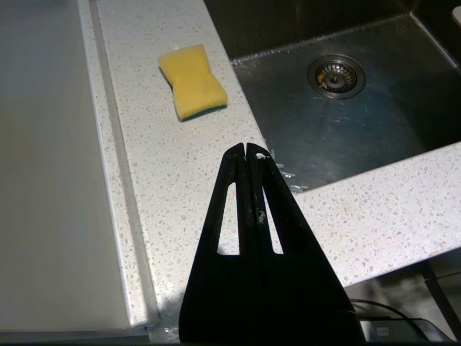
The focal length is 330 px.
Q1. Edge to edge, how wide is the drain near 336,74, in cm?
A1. 11.6 cm

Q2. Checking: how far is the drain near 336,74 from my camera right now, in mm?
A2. 699 mm

